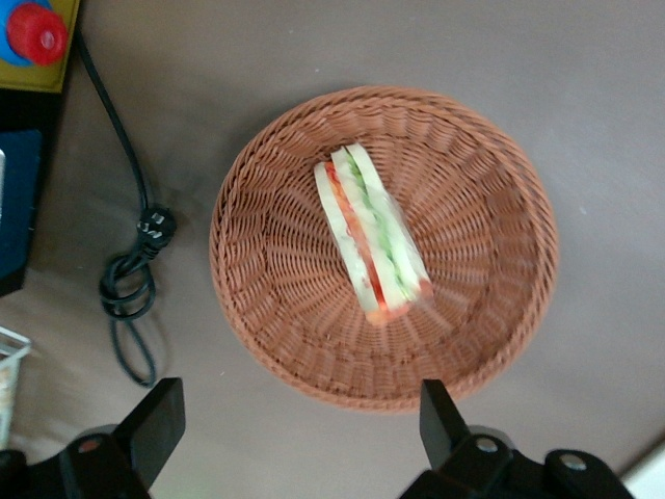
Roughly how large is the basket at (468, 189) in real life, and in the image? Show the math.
Physical size ≈ 28.8 cm
Edge pixels: (211, 233), (556, 264)
Size in the image = √((556 - 211)² + (264 - 233)²) = 346 px
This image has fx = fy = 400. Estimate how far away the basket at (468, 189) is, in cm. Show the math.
Distance from the camera = focal length × physical size / size in the image = 400 × 28.8 / 346 = 33.3 cm
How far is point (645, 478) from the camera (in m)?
0.43
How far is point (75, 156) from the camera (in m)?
0.41
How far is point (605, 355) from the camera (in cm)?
39.6
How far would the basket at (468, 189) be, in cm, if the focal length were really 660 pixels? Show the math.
Distance from the camera = focal length × physical size / size in the image = 660 × 28.8 / 346 = 54.9 cm
